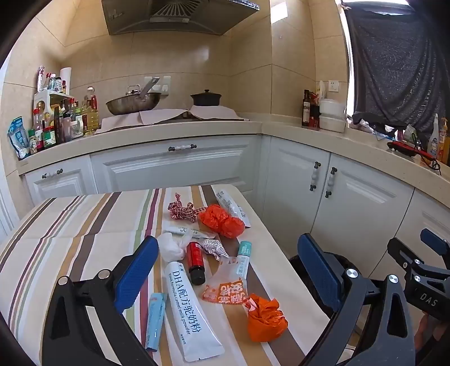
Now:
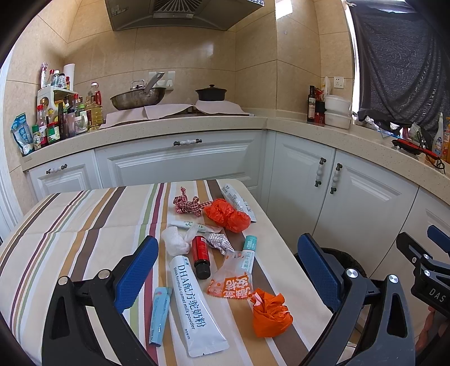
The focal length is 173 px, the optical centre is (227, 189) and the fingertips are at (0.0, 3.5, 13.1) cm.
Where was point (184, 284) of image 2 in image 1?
[178, 290]
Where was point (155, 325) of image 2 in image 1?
[151, 330]
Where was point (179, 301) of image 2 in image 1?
[175, 307]
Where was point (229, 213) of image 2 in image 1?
[224, 219]
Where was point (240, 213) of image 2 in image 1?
[234, 219]
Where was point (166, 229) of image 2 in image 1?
[161, 235]
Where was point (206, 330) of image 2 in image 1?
[202, 335]
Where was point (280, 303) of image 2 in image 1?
[275, 308]
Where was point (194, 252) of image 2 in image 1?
[189, 258]
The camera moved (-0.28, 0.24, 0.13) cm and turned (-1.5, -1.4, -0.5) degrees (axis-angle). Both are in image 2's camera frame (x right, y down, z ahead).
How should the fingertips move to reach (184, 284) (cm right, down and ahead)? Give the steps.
Match in image 1: (178, 290)
Lens distortion: too large to triangulate
Estimated depth ≈ 17.9 cm
Right of the camera ≈ -5.2 cm
Down from the camera ≈ 11.3 cm
Offset = (right, down, depth) − fingertips = (-5.2, 11.3, 17.9) − (0.0, 3.5, 13.1) = (-5.2, 7.8, 4.8) cm
Would closing now pinch that exact spot? no
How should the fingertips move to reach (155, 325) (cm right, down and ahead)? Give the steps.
Match in image 1: (151, 330)
Lens distortion: too large to triangulate
Estimated depth ≈ 13.4 cm
Right of the camera ≈ -7.9 cm
Down from the camera ≈ 15.0 cm
Offset = (right, down, depth) − fingertips = (-7.9, 15.0, 13.4) − (0.0, 3.5, 13.1) = (-7.9, 11.5, 0.3) cm
Would closing now pinch that exact spot? no
